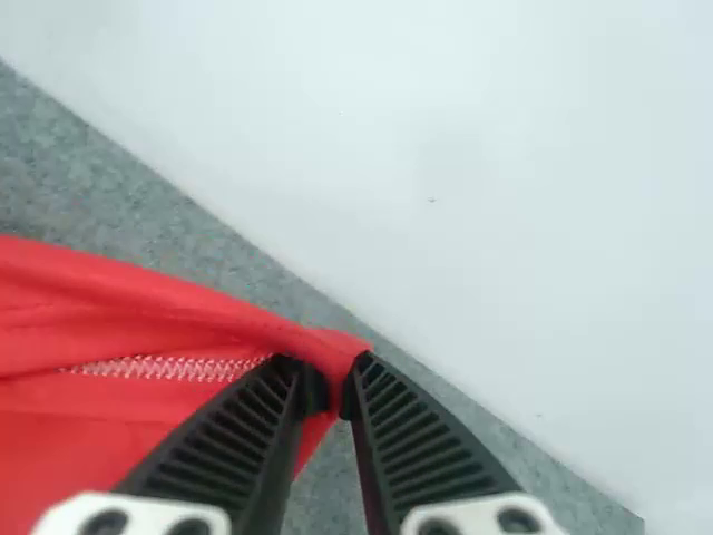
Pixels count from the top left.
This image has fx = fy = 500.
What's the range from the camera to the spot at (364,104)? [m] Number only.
0.294

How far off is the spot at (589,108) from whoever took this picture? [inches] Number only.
10.4

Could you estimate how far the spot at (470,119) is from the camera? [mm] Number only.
285

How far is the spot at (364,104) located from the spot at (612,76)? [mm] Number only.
131

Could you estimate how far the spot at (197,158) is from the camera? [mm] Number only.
353

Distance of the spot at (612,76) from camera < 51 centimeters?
Yes.

